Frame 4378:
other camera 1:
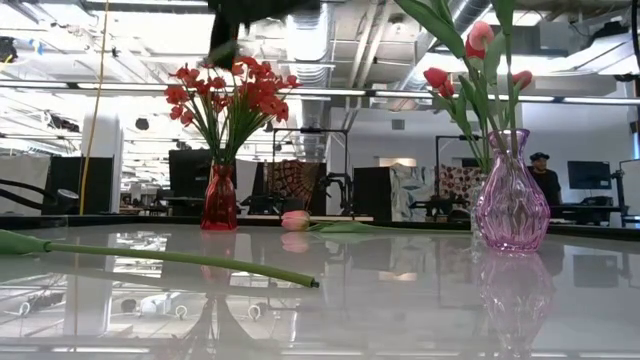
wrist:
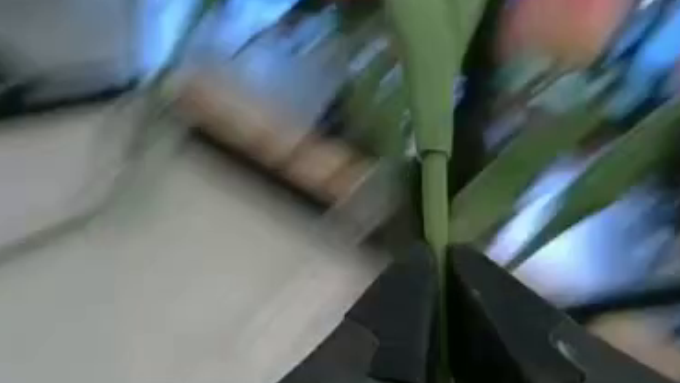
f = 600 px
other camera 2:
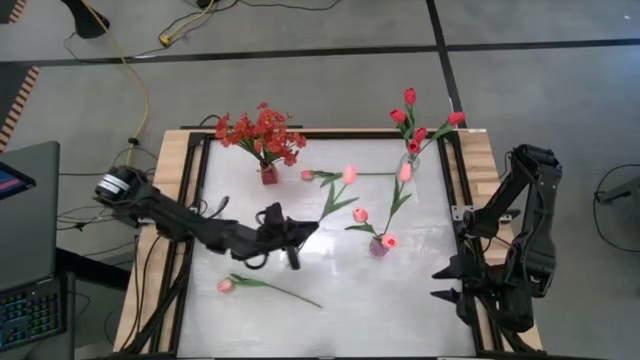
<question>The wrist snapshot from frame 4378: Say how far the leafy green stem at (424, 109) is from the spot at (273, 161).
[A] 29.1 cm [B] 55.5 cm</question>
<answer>[B] 55.5 cm</answer>
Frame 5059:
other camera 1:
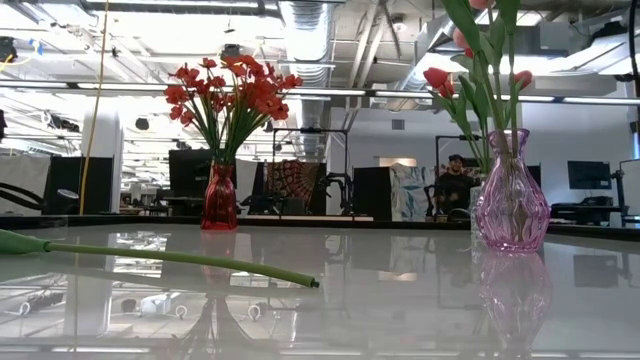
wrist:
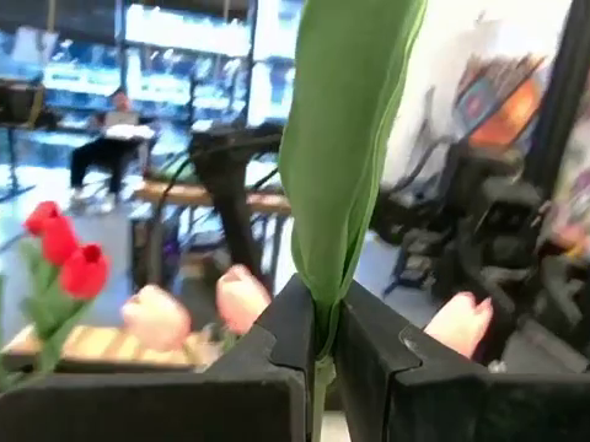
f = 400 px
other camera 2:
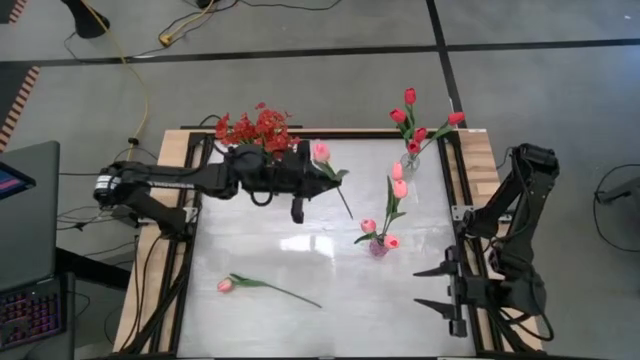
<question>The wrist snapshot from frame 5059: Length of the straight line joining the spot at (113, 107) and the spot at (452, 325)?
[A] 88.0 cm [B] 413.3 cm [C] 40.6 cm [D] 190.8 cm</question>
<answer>[B] 413.3 cm</answer>
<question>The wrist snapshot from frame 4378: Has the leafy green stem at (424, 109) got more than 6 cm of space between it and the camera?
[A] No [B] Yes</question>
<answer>[B] Yes</answer>
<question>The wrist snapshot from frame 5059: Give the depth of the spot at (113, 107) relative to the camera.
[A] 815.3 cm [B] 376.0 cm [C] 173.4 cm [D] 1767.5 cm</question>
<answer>[B] 376.0 cm</answer>
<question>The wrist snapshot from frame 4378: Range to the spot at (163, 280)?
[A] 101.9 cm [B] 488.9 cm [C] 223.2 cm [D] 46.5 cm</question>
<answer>[D] 46.5 cm</answer>
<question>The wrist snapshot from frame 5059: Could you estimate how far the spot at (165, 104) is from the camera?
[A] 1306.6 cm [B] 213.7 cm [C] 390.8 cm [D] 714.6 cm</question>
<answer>[C] 390.8 cm</answer>
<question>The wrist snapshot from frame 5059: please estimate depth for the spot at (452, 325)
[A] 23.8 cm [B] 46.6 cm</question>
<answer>[A] 23.8 cm</answer>
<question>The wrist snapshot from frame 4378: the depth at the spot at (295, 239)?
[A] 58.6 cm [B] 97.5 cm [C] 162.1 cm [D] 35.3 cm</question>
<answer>[A] 58.6 cm</answer>
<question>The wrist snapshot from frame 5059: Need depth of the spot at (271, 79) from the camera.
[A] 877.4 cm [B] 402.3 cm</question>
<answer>[B] 402.3 cm</answer>
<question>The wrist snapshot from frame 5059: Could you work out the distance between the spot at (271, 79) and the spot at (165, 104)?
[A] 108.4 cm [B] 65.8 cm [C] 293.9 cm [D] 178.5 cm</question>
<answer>[A] 108.4 cm</answer>
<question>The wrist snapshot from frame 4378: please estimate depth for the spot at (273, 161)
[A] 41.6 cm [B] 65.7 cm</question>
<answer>[B] 65.7 cm</answer>
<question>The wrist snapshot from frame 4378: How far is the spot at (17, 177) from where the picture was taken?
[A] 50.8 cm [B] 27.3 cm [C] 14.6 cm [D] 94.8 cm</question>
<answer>[A] 50.8 cm</answer>
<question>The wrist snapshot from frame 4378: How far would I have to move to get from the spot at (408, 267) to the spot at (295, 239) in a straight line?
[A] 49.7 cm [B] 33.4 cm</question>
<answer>[A] 49.7 cm</answer>
